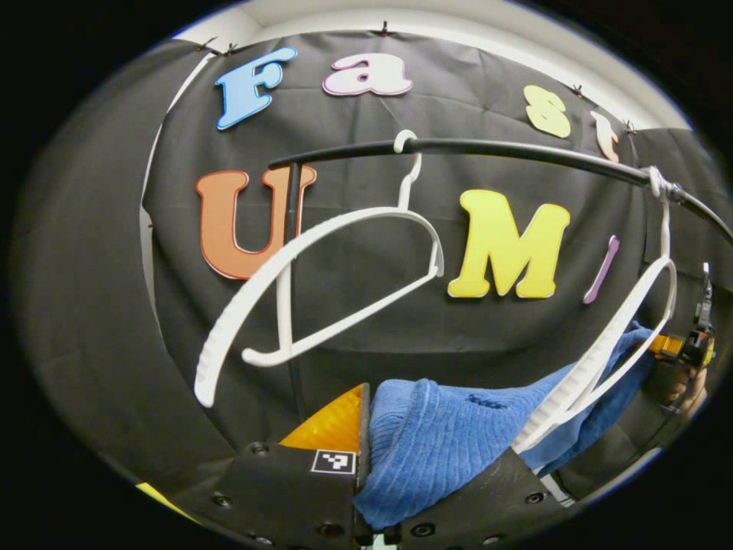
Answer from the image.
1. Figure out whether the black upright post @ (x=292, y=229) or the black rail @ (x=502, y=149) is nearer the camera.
The black rail.
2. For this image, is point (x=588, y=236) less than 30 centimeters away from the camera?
No.
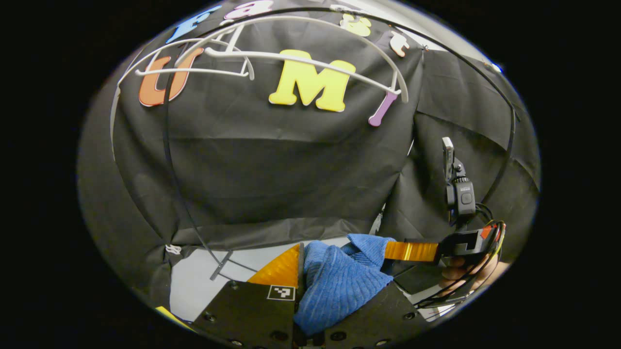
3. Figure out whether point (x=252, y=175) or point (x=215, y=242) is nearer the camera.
Point (x=252, y=175).
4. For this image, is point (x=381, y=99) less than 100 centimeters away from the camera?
Yes.
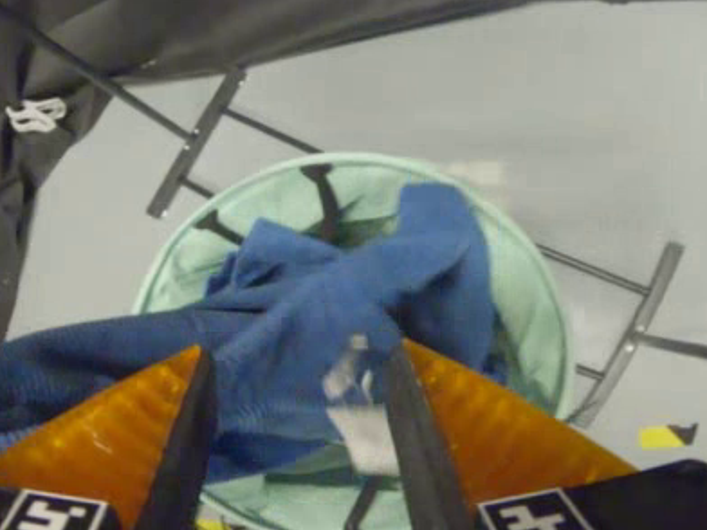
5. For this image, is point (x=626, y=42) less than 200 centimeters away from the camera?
Yes.
